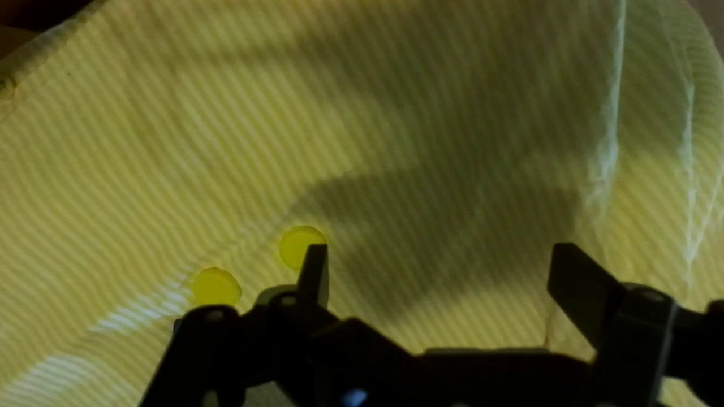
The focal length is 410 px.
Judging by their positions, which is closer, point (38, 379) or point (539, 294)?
point (539, 294)

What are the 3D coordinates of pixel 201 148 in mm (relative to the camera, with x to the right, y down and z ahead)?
(-99, -35, 252)

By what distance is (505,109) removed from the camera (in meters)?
0.24

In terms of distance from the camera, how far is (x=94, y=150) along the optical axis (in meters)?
0.25

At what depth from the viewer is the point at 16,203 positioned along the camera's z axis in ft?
0.85

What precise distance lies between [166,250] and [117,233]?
32mm

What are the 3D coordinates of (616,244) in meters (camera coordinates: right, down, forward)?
(0.150, 0.023, 0.247)

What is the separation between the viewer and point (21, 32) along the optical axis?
24.3 cm

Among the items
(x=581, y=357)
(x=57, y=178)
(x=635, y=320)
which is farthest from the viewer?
(x=581, y=357)

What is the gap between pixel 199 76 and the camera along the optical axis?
24.1cm

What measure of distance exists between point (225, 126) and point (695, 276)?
1.071 feet

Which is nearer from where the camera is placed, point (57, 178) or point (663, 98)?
point (663, 98)

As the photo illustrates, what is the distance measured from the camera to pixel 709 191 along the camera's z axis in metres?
0.27

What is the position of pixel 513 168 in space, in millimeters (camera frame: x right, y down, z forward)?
(88, -22, 247)

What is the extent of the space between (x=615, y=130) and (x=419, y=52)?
11.9 cm

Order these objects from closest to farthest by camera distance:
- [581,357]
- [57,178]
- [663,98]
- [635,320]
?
1. [635,320]
2. [663,98]
3. [57,178]
4. [581,357]

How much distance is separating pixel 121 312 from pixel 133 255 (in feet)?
0.15

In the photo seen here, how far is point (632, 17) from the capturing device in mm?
230

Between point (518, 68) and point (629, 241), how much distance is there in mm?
121

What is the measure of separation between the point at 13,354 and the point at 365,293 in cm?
24.7

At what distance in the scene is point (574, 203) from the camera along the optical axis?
239 mm

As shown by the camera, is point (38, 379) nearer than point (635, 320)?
No

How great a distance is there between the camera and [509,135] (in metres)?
0.24
